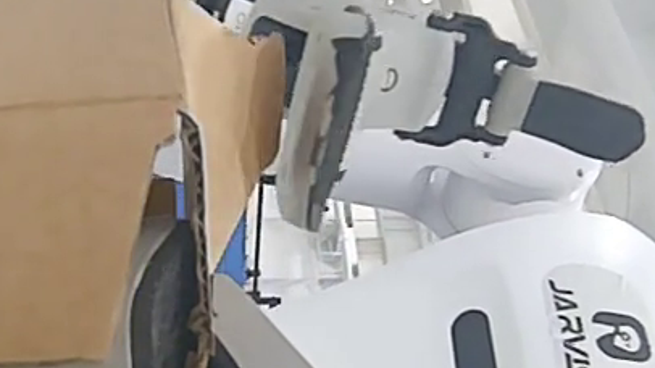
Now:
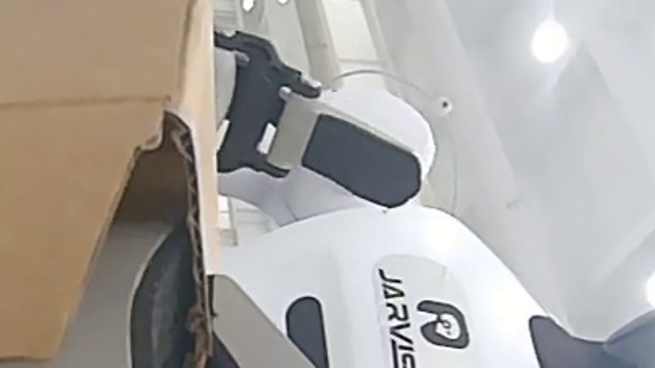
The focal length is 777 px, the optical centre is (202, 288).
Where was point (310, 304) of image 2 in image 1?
[476, 317]
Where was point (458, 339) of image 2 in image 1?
[639, 352]
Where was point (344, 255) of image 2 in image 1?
[511, 266]
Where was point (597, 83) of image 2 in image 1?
out of view
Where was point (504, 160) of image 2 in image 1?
out of view
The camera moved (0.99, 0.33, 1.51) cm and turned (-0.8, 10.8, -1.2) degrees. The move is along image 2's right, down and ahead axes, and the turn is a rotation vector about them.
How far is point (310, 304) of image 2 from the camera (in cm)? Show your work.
Match in image 1: (476, 317)
Lens distortion: small
Corrected for the turn = (476, 317) rotated by (0.8, -10.8, 1.2) degrees = (319, 309)
Parallax in x = 319 - 310 = 9 px, too small to triangulate
Depth by eye ≈ 47.2 cm
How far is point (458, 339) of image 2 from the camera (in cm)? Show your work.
Match in image 1: (639, 352)
Lens distortion: too large to triangulate
Depth by eye ≈ 44.3 cm
